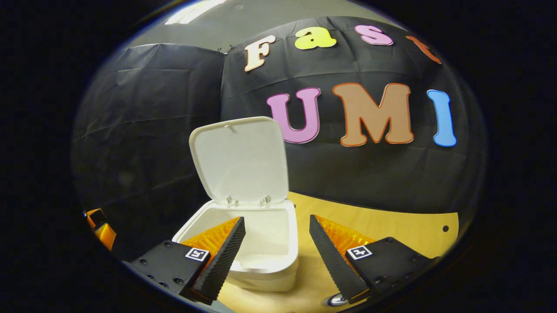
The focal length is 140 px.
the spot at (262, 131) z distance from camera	23.1 cm
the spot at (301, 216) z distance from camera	64.9 cm
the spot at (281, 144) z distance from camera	24.2 cm
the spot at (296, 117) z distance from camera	66.8 cm
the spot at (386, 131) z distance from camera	45.9 cm
